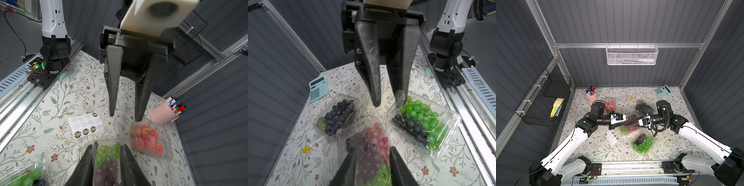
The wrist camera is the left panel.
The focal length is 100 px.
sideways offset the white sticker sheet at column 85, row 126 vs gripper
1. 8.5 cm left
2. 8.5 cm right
1
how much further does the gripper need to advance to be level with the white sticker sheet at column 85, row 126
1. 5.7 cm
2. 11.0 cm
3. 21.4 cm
3
